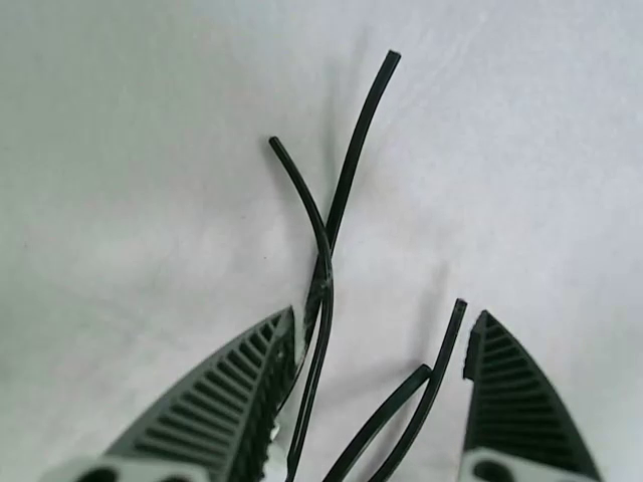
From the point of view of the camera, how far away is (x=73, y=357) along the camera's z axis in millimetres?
157

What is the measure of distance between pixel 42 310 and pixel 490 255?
0.165 meters

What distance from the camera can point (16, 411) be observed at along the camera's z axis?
0.507ft

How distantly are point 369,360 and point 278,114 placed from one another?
98 millimetres

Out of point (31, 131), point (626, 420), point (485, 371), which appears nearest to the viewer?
point (485, 371)

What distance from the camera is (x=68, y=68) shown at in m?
0.152

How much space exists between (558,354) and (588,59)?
0.121 meters

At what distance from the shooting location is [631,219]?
190 millimetres

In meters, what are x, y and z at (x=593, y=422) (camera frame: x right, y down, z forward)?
(0.116, 0.078, 0.192)

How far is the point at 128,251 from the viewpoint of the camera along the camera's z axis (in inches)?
6.22

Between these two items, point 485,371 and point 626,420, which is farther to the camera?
point 626,420

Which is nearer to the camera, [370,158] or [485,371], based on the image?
[485,371]

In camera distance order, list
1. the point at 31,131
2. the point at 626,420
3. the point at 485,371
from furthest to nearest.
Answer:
the point at 626,420 > the point at 31,131 > the point at 485,371

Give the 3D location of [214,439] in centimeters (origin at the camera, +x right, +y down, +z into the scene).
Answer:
(-1.9, 3.7, 8.3)

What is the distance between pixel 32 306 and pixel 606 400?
227 millimetres

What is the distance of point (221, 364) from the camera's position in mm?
100

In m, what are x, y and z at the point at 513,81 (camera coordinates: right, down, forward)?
(0.076, -0.062, 0.178)

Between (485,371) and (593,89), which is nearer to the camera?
(485,371)

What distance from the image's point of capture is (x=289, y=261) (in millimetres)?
167

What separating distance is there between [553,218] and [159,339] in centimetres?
15.9

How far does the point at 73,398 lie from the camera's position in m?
0.157

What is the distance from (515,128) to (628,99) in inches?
2.07

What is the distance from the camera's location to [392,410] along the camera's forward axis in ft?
0.565
